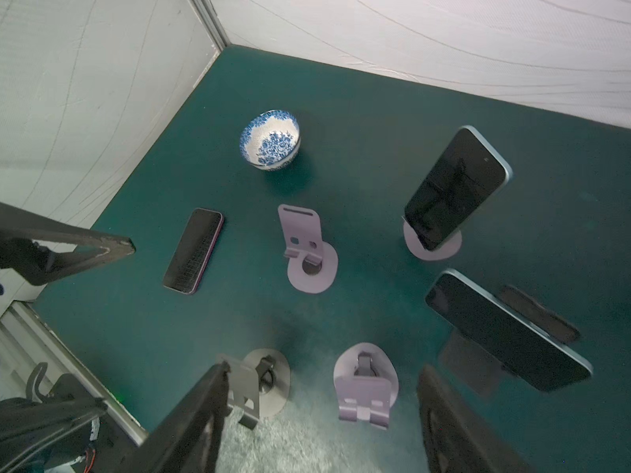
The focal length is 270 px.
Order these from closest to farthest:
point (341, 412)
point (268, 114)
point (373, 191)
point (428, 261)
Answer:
point (341, 412)
point (428, 261)
point (373, 191)
point (268, 114)

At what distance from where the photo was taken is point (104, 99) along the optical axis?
1.835ft

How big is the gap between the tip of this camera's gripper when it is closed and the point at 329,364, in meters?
0.31

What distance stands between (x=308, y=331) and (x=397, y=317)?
13.3 centimetres

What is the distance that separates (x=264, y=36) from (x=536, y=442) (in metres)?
0.85

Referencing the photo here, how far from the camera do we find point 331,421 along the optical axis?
36.0 cm

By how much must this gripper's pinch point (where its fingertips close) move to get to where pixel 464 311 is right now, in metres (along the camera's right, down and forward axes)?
(0.166, 0.032, 0.200)

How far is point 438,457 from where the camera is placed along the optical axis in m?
0.06

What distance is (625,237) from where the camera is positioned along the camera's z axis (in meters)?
0.35

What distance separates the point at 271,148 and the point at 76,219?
1.511ft

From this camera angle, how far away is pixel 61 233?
173 mm

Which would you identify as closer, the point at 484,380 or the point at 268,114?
the point at 484,380

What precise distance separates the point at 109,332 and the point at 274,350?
12.39 inches

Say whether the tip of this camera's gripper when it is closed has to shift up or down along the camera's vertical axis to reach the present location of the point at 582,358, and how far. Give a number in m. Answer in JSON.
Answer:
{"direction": "down", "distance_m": 0.055}

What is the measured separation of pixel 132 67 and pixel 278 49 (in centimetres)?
33.0

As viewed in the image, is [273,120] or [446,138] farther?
[273,120]

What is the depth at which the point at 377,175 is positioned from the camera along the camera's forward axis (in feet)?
1.54

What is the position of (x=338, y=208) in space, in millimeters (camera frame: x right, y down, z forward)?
(43, -47, 465)

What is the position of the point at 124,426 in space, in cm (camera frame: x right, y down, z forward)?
(-28.9, 27.0, 42.1)

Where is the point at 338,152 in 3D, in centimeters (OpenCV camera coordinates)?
(4.6, -15.2, 50.6)

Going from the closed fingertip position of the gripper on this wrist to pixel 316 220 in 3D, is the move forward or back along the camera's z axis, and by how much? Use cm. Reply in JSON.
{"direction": "forward", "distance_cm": 24.2}

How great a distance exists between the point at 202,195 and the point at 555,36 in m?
0.63

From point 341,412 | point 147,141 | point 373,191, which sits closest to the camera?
point 341,412

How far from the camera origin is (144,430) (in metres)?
0.42

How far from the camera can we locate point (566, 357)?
9.37 inches

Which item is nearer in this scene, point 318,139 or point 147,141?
point 318,139

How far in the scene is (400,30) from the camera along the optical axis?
464 mm
